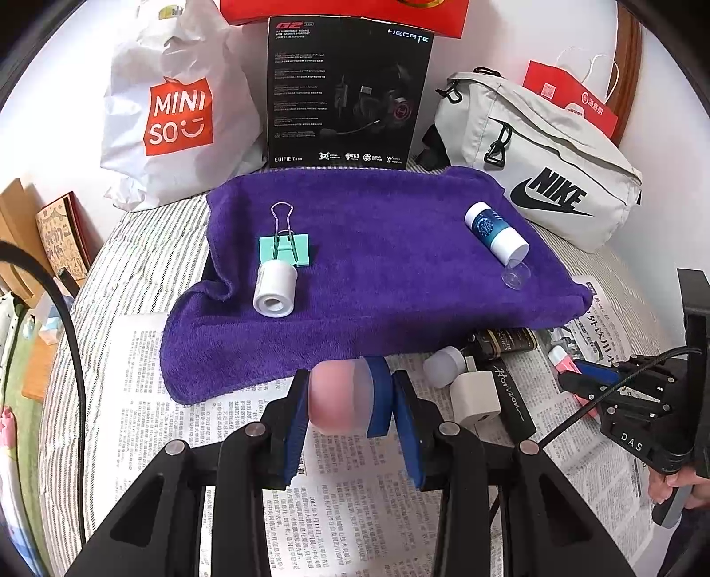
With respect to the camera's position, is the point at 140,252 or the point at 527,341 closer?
the point at 527,341

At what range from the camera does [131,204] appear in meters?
0.26

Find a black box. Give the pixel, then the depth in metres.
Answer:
(346, 89), 0.268 metres

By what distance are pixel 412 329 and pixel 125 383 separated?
0.21 meters

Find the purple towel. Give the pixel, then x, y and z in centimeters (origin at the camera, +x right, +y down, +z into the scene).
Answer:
(400,275), at (4.2, -2.8, 22.8)

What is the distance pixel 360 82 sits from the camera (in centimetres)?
26.2

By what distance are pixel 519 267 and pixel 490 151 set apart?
0.17 m

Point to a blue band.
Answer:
[380,397]

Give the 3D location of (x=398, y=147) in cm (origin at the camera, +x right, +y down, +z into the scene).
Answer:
(7.0, -23.9, 35.0)

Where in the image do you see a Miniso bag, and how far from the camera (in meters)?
(173,111), 0.183 meters

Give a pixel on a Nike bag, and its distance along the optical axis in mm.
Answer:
(546, 178), 273 mm

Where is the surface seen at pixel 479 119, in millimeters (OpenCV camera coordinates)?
(174, -257, 274)

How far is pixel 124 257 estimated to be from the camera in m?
0.23

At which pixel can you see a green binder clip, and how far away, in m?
[284, 249], 0.217 m

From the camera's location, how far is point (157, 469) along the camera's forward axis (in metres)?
0.05

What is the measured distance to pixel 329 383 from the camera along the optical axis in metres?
0.10

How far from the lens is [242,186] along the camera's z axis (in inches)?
10.04

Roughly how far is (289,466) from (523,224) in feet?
1.08

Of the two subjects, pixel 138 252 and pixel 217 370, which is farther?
pixel 138 252

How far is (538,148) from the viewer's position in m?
0.26

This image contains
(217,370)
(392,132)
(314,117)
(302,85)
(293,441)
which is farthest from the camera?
(392,132)

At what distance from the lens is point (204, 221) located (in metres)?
0.27

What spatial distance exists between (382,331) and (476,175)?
0.28 m
